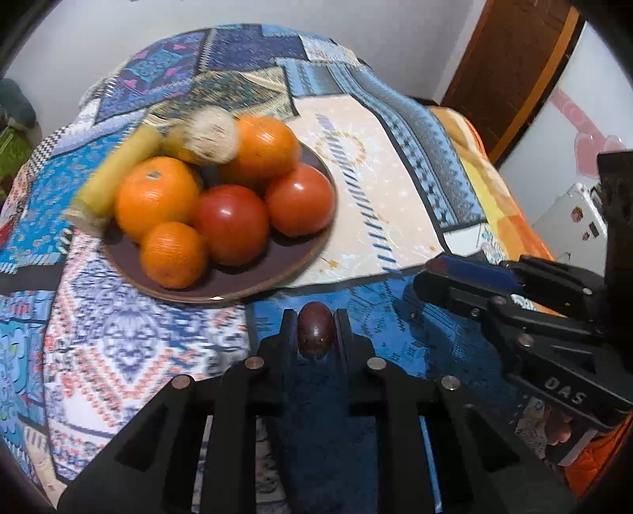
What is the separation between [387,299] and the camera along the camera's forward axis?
159 millimetres

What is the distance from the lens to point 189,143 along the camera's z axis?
0.108 metres

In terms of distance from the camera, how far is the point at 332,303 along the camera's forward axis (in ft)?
0.498

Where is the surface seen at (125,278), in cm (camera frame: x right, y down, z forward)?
(-11.7, 1.4, 11.3)

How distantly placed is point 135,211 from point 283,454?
15.6 centimetres

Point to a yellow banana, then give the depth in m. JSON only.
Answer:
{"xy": [118, 170], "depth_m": 0.123}

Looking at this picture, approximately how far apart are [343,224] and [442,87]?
7.531ft

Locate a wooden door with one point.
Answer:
(514, 71)

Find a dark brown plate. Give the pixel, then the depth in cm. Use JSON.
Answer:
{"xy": [285, 273], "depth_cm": 14.0}

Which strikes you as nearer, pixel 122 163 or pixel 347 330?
pixel 347 330

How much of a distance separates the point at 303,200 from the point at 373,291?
76mm

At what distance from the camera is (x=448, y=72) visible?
141.5 cm

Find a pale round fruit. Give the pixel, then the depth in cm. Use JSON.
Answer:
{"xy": [215, 137], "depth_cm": 11.4}

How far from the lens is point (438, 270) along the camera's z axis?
0.399ft

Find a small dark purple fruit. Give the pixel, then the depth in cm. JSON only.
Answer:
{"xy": [315, 335], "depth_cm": 11.0}

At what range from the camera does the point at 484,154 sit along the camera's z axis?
264mm

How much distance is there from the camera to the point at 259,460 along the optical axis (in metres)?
0.084

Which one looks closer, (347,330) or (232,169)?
(347,330)

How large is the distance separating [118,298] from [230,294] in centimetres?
8.2

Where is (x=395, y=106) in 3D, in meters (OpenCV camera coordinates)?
(0.105, -0.202, 0.274)

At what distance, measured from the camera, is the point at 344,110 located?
0.909ft

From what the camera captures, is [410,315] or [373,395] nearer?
[373,395]
